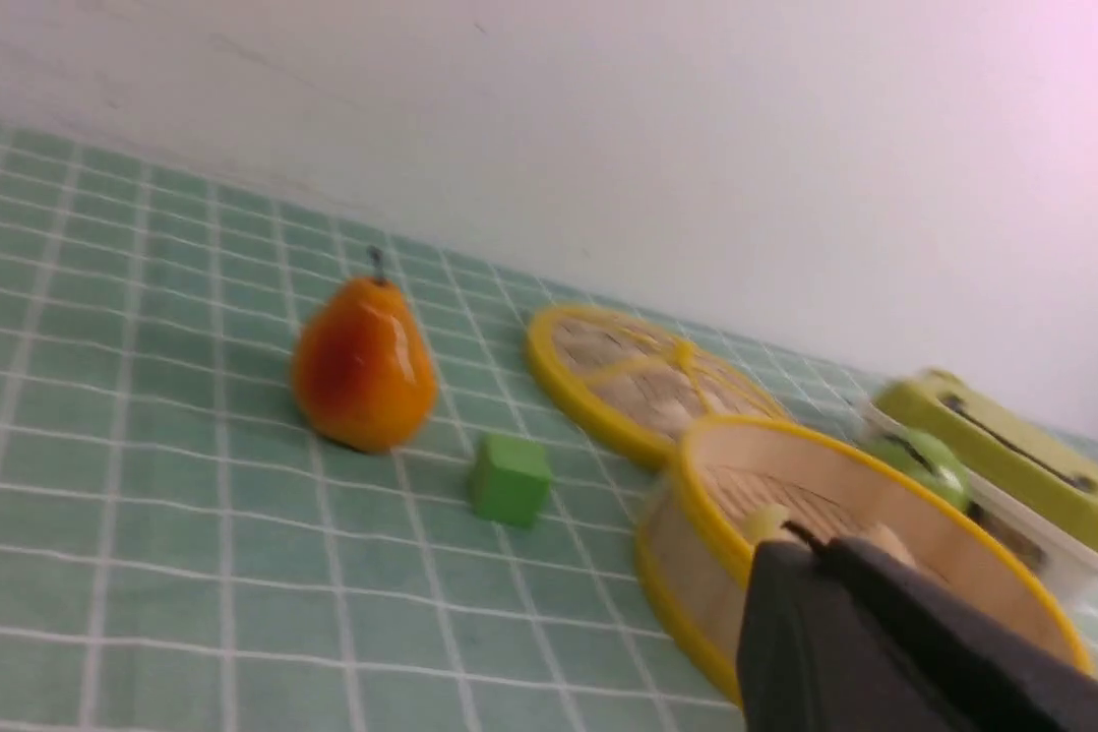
If a label said the green cube at (x=510, y=474) is longer than the pear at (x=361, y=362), would the label be inaccurate? -> yes
To bring the green apple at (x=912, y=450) into the middle of the view after focusing on the pear, should I tell the operator to pan left or right? -> right
Which of the pear or the green cube at (x=510, y=474) survives longer if the picture is cropped downward from its top? -> the green cube
In standard pixel coordinates, does the green cube at (x=510, y=474) have a larger x-coordinate than the green apple? -> no
Which has less clearance from the photo's top edge, the pear or the green cube at (x=510, y=474)? -> the pear
In a smallest-to-largest lineup, would putting the pear after the green cube at (x=510, y=474) be a mistake? -> no
